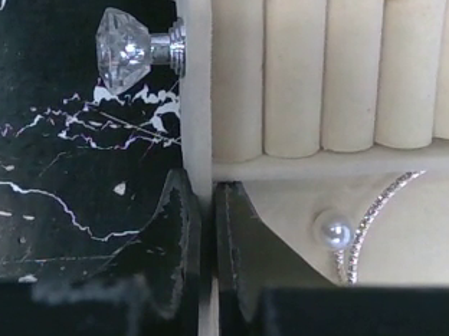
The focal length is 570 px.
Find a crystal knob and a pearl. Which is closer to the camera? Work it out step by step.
Crystal knob: at (128, 49), depth ≈ 13.0 cm
Pearl: at (333, 231), depth ≈ 19.8 cm
Compare the depths: 13.0 < 19.8
Closer to the camera: crystal knob
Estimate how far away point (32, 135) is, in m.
0.193
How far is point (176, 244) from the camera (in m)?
0.093
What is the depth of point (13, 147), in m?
0.192
